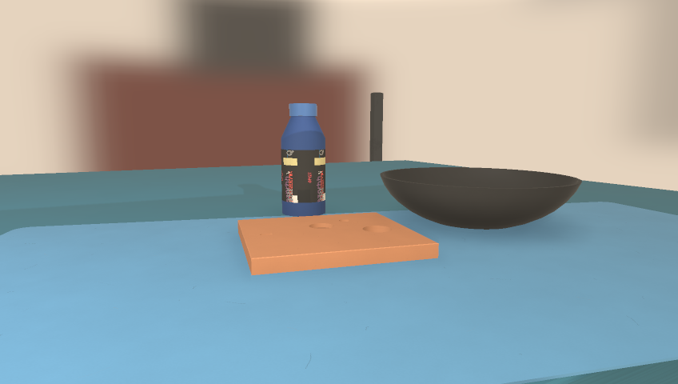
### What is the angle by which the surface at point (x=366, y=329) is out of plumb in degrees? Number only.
90

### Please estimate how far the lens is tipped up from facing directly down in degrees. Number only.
82

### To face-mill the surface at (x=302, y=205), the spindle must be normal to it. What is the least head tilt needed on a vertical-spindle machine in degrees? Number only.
89

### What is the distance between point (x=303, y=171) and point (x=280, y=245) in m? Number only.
0.160

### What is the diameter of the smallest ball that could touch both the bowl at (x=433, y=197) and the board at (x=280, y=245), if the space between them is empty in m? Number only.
0.023

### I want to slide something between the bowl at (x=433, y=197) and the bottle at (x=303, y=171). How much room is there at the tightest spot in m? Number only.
0.061

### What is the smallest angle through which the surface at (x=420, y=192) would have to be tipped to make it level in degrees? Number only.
63

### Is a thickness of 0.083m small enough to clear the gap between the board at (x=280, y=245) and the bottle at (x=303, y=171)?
No

